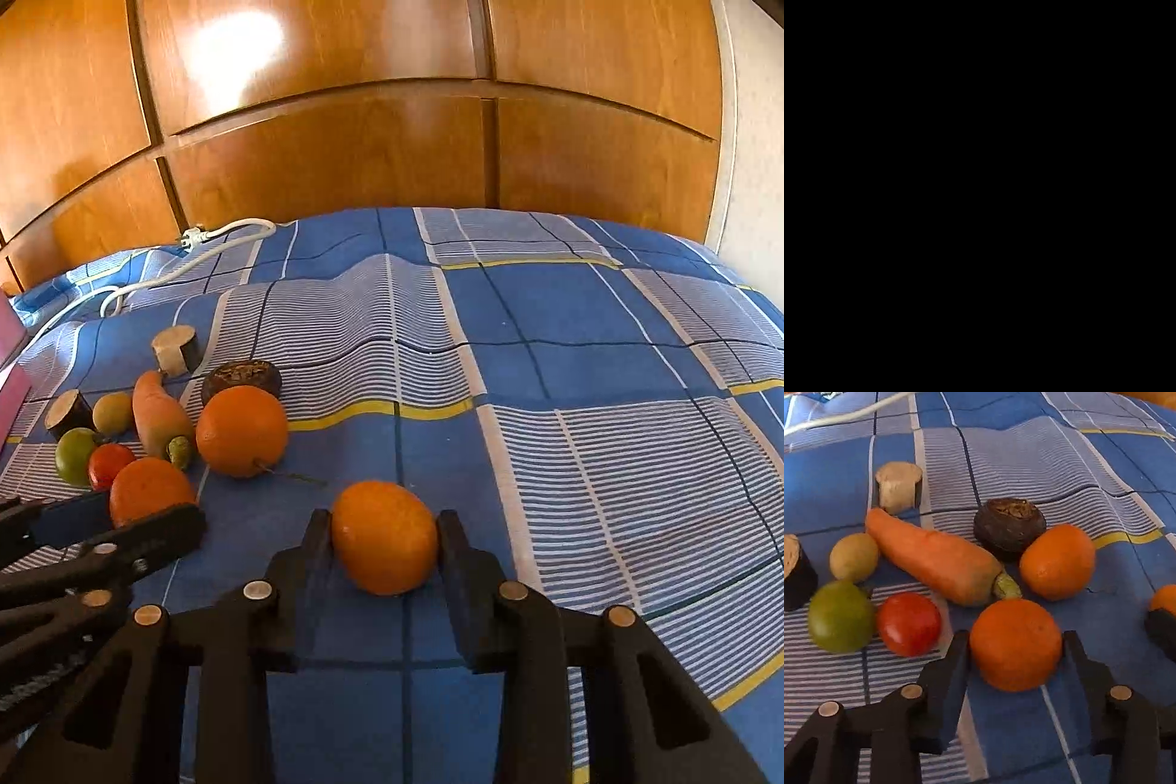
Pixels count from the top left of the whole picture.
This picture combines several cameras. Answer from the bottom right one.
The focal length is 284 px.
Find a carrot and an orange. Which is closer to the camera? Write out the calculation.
Carrot: at (934, 557), depth: about 13.1 cm
Orange: at (1016, 644), depth: about 10.0 cm
Comparison: 10.0 < 13.1
Closer: orange
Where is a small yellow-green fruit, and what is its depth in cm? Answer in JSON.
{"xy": [854, 557], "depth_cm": 13.0}
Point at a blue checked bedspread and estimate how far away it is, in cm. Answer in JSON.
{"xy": [1109, 464], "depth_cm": 24.9}
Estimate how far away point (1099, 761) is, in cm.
9.8
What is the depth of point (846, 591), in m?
0.11
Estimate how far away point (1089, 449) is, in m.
0.26
